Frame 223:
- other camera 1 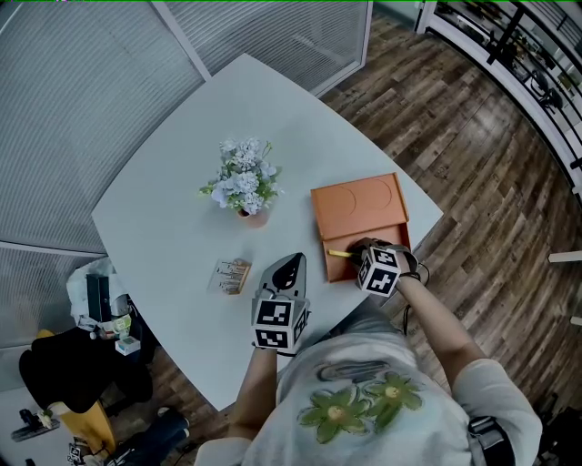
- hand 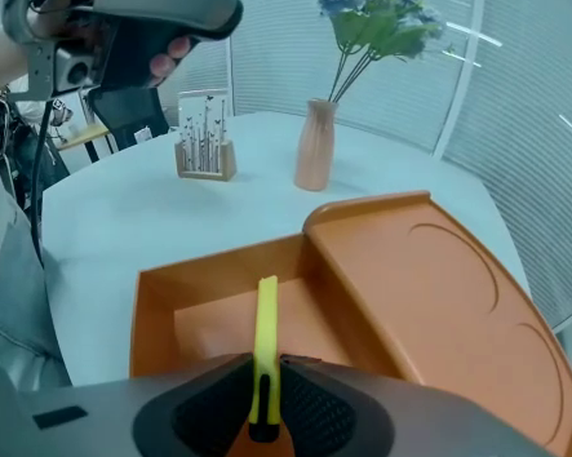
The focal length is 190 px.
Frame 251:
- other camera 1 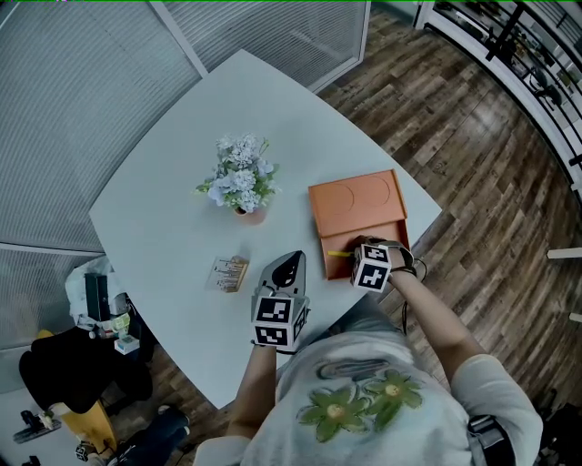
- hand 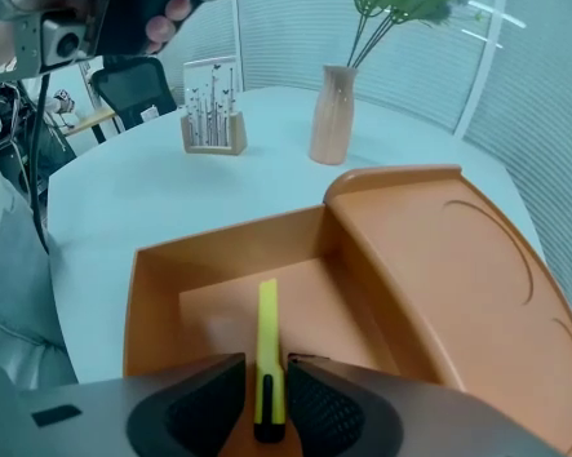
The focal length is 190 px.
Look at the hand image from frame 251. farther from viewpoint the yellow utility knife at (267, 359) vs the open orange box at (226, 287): the open orange box
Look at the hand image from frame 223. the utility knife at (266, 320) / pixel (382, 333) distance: 8 cm
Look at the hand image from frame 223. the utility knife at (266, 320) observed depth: 13 cm
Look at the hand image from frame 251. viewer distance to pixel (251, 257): 14 cm
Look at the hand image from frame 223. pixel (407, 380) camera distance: 6 cm
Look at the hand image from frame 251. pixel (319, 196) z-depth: 24 cm
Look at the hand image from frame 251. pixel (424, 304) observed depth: 7 cm
